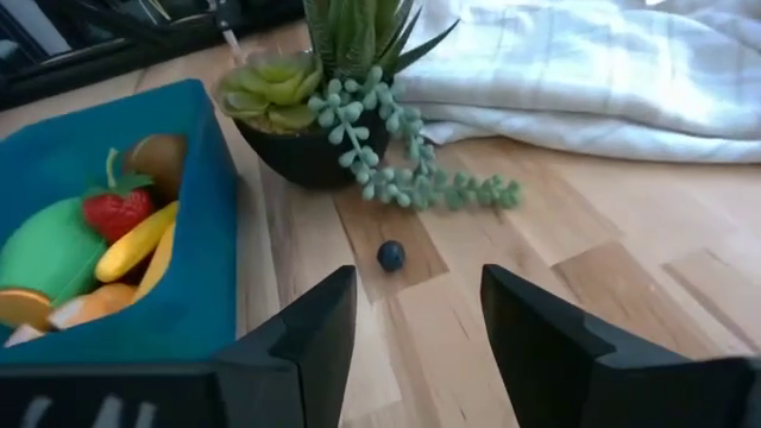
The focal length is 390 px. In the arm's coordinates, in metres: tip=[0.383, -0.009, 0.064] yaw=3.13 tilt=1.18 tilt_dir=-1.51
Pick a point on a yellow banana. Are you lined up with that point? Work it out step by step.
Yellow banana: at (137, 243)
Where the gripper would land if lowered vertically: (448, 387)
Offset right in the image ≈ -0.147 m
Offset up in the image ≈ 0.065 m
Image right, in the arm's axes = (cos(yaw), sin(yaw)) = (cos(3.13), sin(3.13)) = (-1.000, 0.012)
Image up, in the arm's axes = (-sin(yaw), cos(yaw)) = (-0.012, -1.000)
Move = offset right · image right + offset up · image up = -0.147 · (-1.000, 0.012) + 0.065 · (-0.012, -1.000) = (0.146, -0.067) m
Goal = tip + move = (0.383, -0.009) + (0.146, -0.067) = (0.529, -0.076) m
Distance to move = √(0.146² + (-0.067)²) = 0.161 m
Lined up (within 0.02 m)? 0.161 ≥ 0.02, so no
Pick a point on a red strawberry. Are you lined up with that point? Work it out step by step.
Red strawberry: at (117, 212)
Where the gripper would land if lowered vertically: (448, 387)
Offset right in the image ≈ -0.159 m
Offset up in the image ≈ 0.080 m
Image right, in the arm's axes = (cos(yaw), sin(yaw)) = (cos(3.13), sin(3.13)) = (-1.000, 0.012)
Image up, in the arm's axes = (-sin(yaw), cos(yaw)) = (-0.012, -1.000)
Move = offset right · image right + offset up · image up = -0.159 · (-1.000, 0.012) + 0.080 · (-0.012, -1.000) = (0.158, -0.082) m
Goal = tip + move = (0.383, -0.009) + (0.158, -0.082) = (0.541, -0.091) m
Distance to move = √(0.158² + (-0.082)²) = 0.178 m
Lined up (within 0.02 m)? 0.178 ≥ 0.02, so no
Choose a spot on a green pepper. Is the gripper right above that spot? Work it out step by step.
Green pepper: at (45, 255)
Where the gripper would land if lowered vertically: (448, 387)
Offset right in the image ≈ -0.191 m
Offset up in the image ≈ 0.060 m
Image right, in the arm's axes = (cos(yaw), sin(yaw)) = (cos(3.13), sin(3.13)) = (-1.000, 0.012)
Image up, in the arm's axes = (-sin(yaw), cos(yaw)) = (-0.012, -1.000)
Move = offset right · image right + offset up · image up = -0.191 · (-1.000, 0.012) + 0.060 · (-0.012, -1.000) = (0.190, -0.062) m
Goal = tip + move = (0.383, -0.009) + (0.190, -0.062) = (0.573, -0.071) m
Distance to move = √(0.190² + (-0.062)²) = 0.200 m
Lined up (within 0.02 m)? 0.200 ≥ 0.02, so no
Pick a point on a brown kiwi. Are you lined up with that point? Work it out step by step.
Brown kiwi: at (158, 156)
Where the gripper would land if lowered vertically: (448, 387)
Offset right in the image ≈ -0.153 m
Offset up in the image ≈ 0.123 m
Image right, in the arm's axes = (cos(yaw), sin(yaw)) = (cos(3.13), sin(3.13)) = (-1.000, 0.012)
Image up, in the arm's axes = (-sin(yaw), cos(yaw)) = (-0.012, -1.000)
Move = offset right · image right + offset up · image up = -0.153 · (-1.000, 0.012) + 0.123 · (-0.012, -1.000) = (0.152, -0.125) m
Goal = tip + move = (0.383, -0.009) + (0.152, -0.125) = (0.535, -0.134) m
Distance to move = √(0.152² + (-0.125)²) = 0.197 m
Lined up (within 0.02 m)? 0.197 ≥ 0.02, so no
